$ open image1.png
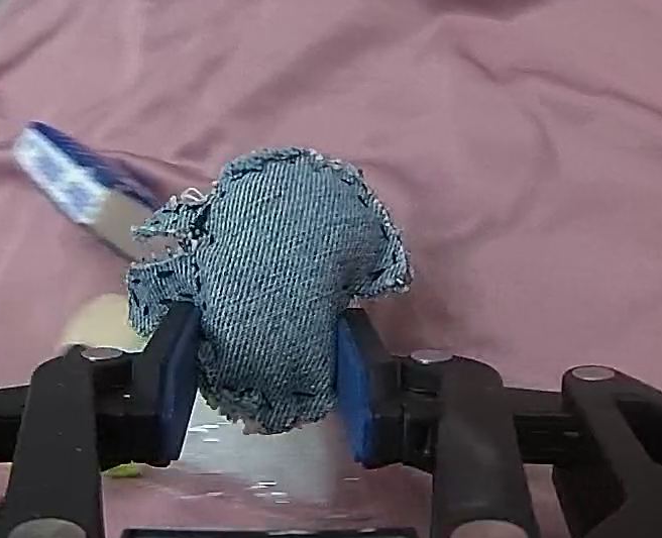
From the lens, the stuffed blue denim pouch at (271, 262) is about 138 millimeters away.
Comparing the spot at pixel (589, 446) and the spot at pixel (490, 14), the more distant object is the spot at pixel (490, 14).
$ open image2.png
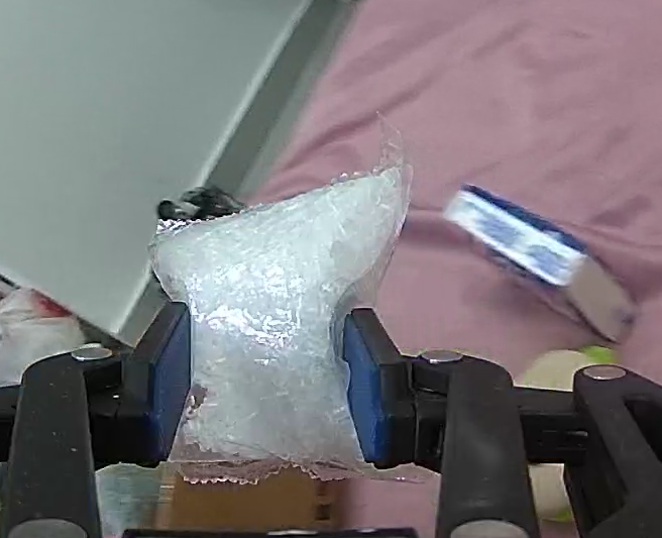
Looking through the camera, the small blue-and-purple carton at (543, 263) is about 255 millimeters away.
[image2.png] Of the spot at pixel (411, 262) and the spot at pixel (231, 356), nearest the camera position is the spot at pixel (231, 356).
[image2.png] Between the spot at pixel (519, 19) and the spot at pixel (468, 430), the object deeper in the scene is the spot at pixel (519, 19).
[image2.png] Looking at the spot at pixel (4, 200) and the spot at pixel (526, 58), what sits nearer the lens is the spot at pixel (526, 58).
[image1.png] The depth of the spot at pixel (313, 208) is 143 millimeters.
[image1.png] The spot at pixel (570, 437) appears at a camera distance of 90 millimeters.
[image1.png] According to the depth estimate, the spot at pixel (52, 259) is 310 millimeters from the camera.
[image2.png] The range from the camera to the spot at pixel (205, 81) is 1471 millimeters.
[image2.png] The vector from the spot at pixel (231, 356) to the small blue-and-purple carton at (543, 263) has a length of 150 millimeters.
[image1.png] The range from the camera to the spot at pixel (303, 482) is 185 millimeters.
